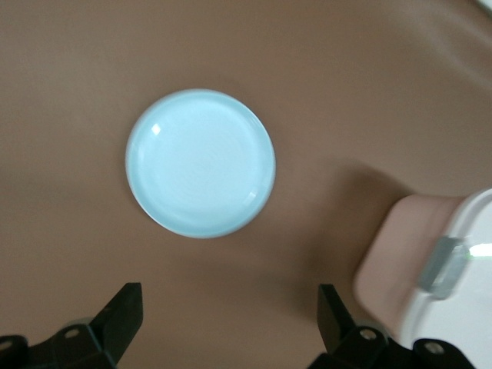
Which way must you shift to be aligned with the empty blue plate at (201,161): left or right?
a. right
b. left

b. left

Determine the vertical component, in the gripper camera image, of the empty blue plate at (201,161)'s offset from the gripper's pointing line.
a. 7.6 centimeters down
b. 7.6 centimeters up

b. 7.6 centimeters up

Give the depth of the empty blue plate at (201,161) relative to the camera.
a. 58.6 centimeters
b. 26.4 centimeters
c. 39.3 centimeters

c. 39.3 centimeters

